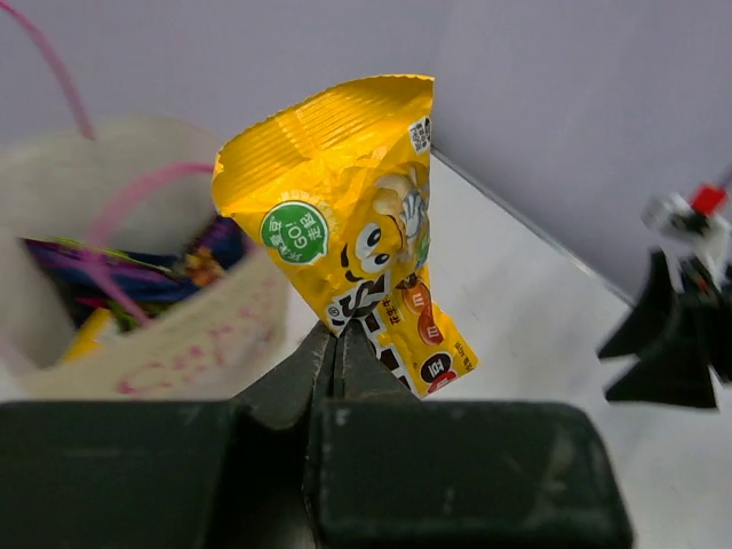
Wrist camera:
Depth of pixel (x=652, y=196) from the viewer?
Close to 58.1 centimetres.
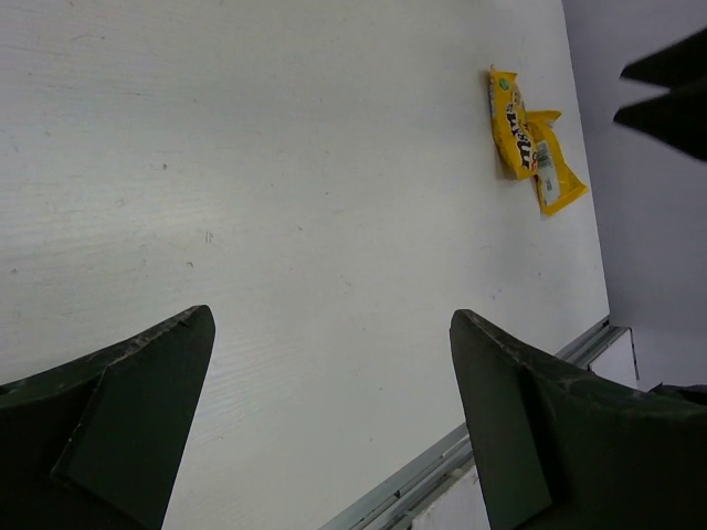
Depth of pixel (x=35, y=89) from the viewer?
Close to 20.0 centimetres.
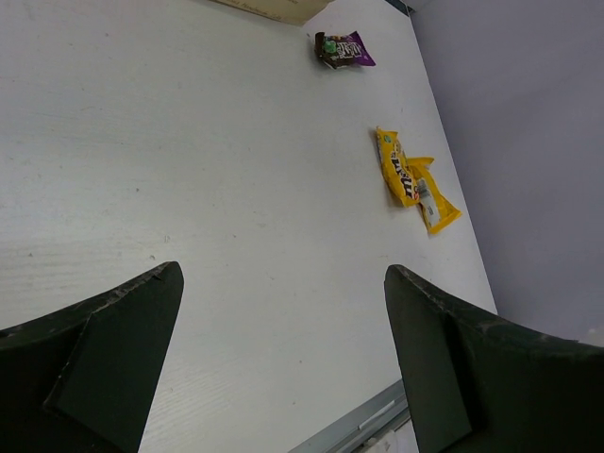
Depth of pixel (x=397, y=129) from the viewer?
Close to 63.2 centimetres.
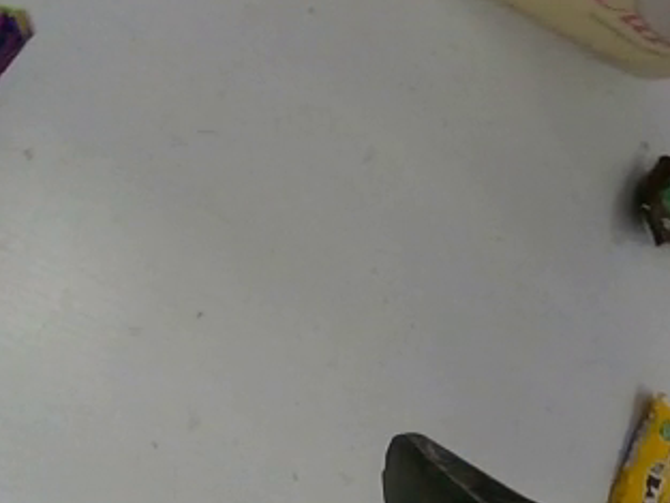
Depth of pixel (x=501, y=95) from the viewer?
Close to 47.2 centimetres.
